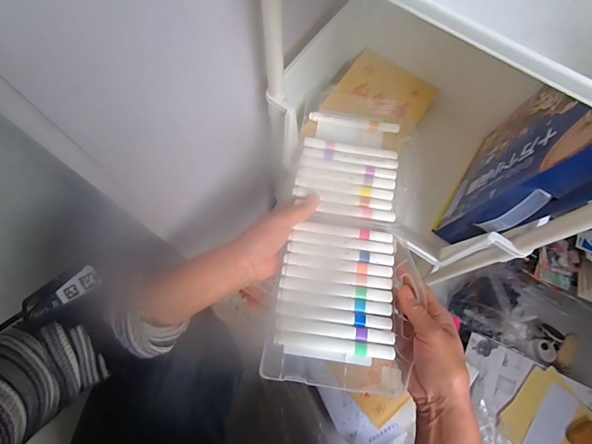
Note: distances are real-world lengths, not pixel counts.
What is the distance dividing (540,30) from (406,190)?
24.4 centimetres

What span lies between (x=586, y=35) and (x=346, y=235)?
27.1 cm

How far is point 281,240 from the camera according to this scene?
1.304 feet

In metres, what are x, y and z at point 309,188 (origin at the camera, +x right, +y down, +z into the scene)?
(0.018, -0.043, 0.438)

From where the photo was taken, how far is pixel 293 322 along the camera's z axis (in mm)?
366

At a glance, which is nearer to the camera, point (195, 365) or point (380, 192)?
point (195, 365)

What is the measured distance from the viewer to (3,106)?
0.620ft

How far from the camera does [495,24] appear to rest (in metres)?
0.228

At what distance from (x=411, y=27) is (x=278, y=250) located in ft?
1.229

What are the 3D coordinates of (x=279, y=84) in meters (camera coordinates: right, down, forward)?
(-0.019, -0.156, 0.390)

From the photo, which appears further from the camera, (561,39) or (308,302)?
(308,302)

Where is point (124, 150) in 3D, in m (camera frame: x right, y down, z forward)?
(-0.157, -0.066, 0.314)

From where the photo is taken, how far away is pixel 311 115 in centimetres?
47.9

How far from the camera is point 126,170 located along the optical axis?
0.327 meters

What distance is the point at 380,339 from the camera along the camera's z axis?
361 millimetres

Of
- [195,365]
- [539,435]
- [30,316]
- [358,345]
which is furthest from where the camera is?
[539,435]

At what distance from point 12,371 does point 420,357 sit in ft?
1.163

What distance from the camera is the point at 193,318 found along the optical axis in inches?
15.38

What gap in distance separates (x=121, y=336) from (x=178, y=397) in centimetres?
11.1

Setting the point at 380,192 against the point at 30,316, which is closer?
the point at 30,316

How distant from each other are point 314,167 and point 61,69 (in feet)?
0.955

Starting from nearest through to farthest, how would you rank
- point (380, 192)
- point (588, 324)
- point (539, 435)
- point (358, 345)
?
point (358, 345), point (380, 192), point (539, 435), point (588, 324)

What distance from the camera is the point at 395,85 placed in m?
0.518
